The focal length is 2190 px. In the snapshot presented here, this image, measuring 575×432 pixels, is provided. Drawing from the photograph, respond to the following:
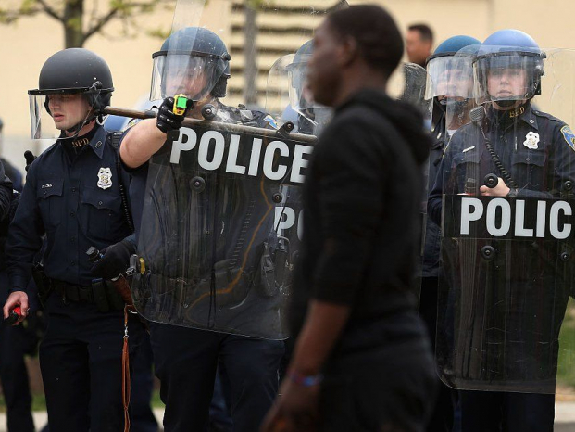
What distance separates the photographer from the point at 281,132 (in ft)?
29.1

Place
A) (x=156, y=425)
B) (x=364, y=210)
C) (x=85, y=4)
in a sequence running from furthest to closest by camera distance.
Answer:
(x=85, y=4), (x=156, y=425), (x=364, y=210)

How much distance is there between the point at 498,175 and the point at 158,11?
470 inches

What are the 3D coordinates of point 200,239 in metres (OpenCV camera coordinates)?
(-0.35, 0.09, 8.81)

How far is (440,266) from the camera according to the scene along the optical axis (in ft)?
30.3

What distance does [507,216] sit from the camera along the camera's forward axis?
357 inches

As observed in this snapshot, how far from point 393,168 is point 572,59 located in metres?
4.25

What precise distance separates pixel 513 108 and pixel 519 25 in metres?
13.5

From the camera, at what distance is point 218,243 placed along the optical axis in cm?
881

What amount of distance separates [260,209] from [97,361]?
1.20m

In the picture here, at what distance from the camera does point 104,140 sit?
1006 cm

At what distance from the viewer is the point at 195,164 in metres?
8.81

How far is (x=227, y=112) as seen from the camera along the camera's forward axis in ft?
29.5

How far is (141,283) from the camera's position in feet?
29.1

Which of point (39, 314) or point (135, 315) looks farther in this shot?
point (39, 314)

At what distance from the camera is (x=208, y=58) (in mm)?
8985

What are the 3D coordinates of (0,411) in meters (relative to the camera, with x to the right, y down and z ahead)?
(-2.05, 1.39, 15.63)

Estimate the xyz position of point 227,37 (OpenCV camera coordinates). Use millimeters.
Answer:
(-249, -739, 9079)

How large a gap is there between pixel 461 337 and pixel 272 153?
3.75 feet

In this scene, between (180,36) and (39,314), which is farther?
(39,314)

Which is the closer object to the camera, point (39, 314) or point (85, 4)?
point (39, 314)

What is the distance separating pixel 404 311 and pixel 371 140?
51 centimetres

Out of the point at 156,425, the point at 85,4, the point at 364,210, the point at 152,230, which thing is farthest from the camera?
the point at 85,4
